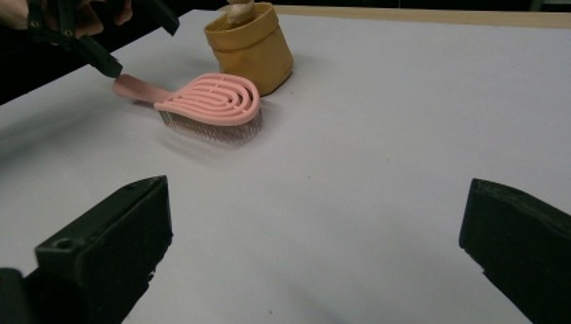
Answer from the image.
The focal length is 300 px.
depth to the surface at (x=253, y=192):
23 cm
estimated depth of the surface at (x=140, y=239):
7 cm
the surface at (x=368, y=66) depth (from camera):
33 cm
